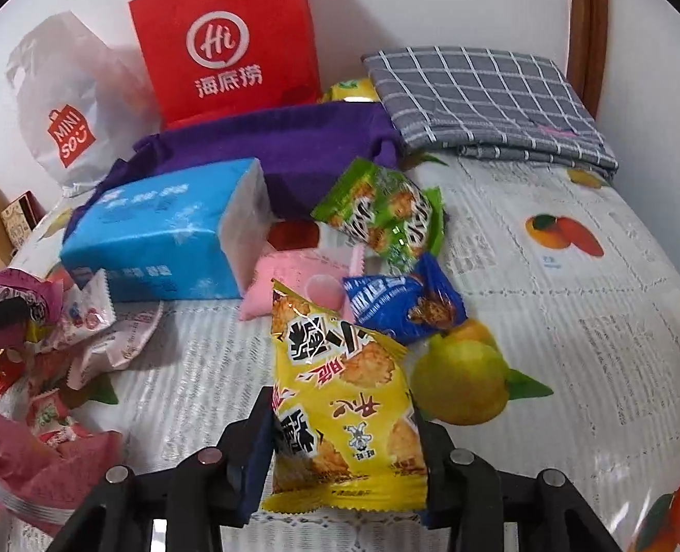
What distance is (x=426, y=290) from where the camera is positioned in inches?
6.48

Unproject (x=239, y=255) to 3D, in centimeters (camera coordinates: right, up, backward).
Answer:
(-6.0, 1.3, -18.3)

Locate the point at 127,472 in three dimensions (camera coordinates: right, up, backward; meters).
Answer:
(-0.055, -0.048, -0.056)

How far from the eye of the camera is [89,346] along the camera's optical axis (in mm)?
148

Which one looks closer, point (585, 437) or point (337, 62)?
point (585, 437)

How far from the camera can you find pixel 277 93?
0.367 metres

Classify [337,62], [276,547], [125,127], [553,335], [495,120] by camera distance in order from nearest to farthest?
1. [276,547]
2. [553,335]
3. [495,120]
4. [125,127]
5. [337,62]

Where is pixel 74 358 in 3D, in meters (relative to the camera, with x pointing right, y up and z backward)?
(-0.171, -0.046, -0.147)

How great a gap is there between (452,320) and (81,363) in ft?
0.727

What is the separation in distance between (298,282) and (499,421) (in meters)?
0.126

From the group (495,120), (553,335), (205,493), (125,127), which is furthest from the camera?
(125,127)

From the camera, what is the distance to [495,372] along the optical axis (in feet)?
0.474

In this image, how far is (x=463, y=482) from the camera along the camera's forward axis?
0.201 ft

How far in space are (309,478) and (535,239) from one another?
0.229m

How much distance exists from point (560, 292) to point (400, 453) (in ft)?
0.568

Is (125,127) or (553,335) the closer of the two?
(553,335)

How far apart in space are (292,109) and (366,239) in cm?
27.4

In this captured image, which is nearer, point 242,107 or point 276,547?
point 276,547

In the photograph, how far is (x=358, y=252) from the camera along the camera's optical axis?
0.194 meters

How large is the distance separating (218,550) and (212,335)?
0.143 metres

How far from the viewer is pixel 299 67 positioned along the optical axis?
0.343 metres

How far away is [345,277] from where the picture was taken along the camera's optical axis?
0.184m

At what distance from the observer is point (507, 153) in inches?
11.93
